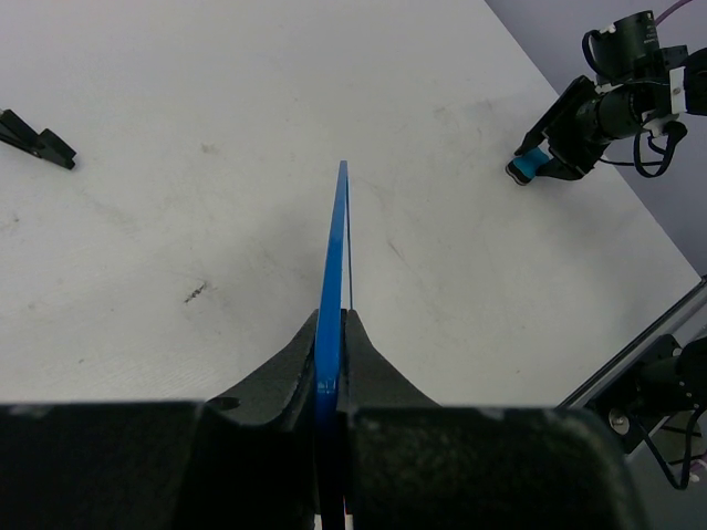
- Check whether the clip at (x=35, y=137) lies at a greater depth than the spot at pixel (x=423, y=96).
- no
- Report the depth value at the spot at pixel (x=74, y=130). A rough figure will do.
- 44 cm
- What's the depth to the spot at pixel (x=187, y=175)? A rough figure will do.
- 46 cm
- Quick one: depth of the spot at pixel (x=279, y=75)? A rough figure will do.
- 56 cm
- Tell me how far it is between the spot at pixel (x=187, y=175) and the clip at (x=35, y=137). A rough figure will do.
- 14 cm
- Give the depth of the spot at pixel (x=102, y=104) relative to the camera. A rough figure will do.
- 46 cm
